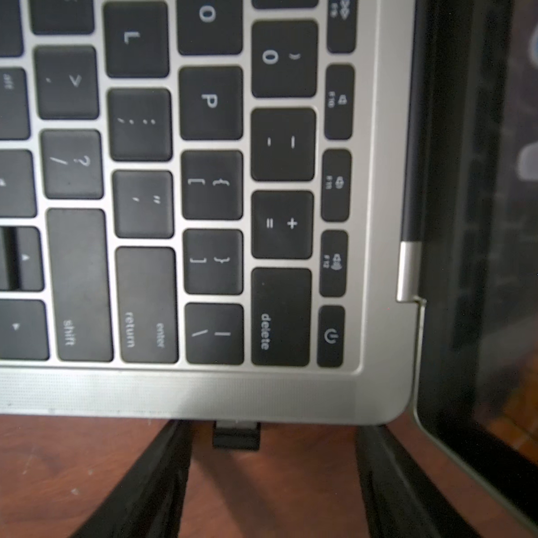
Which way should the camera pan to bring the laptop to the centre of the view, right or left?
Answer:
left
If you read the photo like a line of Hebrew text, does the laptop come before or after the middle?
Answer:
after
